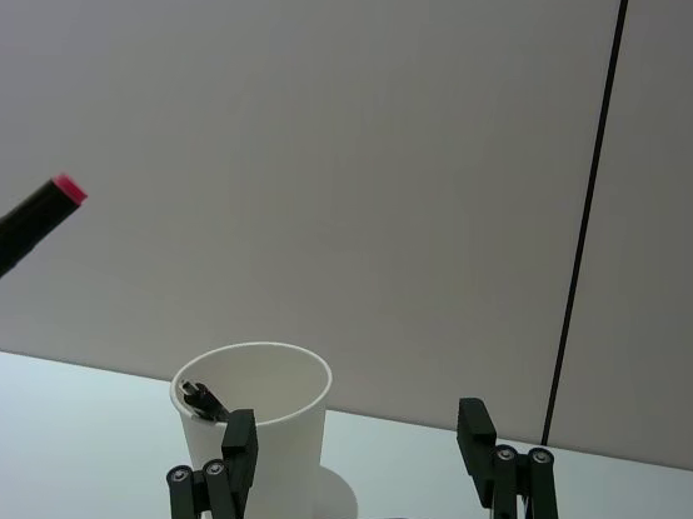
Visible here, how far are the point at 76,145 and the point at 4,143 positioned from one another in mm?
77

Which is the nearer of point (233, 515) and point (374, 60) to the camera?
point (233, 515)

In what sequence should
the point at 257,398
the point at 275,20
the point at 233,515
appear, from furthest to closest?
the point at 275,20 → the point at 257,398 → the point at 233,515

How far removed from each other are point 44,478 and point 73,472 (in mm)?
19

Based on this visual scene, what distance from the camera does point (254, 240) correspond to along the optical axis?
0.401 meters

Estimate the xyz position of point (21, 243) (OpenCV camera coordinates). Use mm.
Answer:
(-122, -6, 184)

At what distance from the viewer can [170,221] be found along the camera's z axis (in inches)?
16.41

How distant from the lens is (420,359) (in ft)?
1.297

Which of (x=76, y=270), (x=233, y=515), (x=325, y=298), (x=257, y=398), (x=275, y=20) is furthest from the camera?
(x=76, y=270)

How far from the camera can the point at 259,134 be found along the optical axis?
369mm

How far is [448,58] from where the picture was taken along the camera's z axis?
1.038 feet

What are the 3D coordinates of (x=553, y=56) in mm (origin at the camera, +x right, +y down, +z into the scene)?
(125, -122, 299)

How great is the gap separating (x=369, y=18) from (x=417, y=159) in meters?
0.096

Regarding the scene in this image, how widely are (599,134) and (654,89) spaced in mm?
36

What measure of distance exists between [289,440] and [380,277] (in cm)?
16.4

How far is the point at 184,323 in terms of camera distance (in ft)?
1.475

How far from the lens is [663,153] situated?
0.299 meters

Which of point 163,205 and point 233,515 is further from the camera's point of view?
point 163,205

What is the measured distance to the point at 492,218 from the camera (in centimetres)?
34.2

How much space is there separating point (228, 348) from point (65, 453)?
188 mm

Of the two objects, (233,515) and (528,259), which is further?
(528,259)

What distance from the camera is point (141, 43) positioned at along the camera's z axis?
370 mm

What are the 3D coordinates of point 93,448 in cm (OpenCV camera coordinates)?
(-20.0, 14.9, 38.2)
